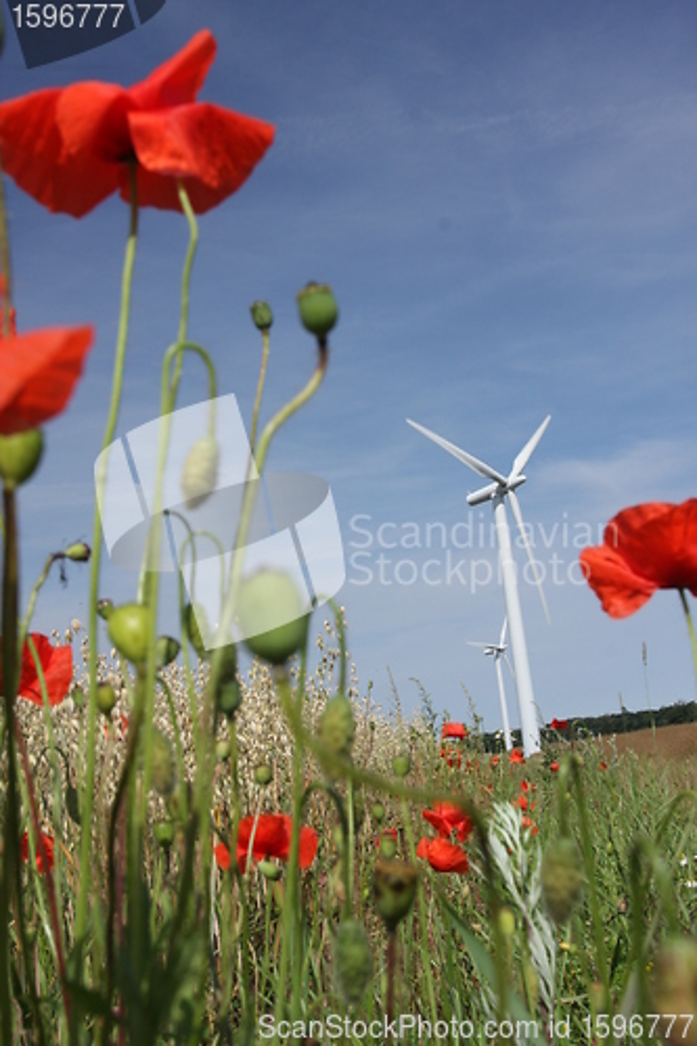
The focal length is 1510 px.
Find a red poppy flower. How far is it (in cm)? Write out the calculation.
Pixel: (268, 842)
Opposite edges: (214, 850), (317, 835)
Size in the image = sqrt((317 - 214)**2 + (850 - 835)**2) = 104 px
True size ~ 5.8 cm
Depth = focal length * true size / size in the image = 1510 * 5.8 / 104 = 84.2 cm
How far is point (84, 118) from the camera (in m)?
0.484
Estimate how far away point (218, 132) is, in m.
0.486
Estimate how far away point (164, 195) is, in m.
0.520
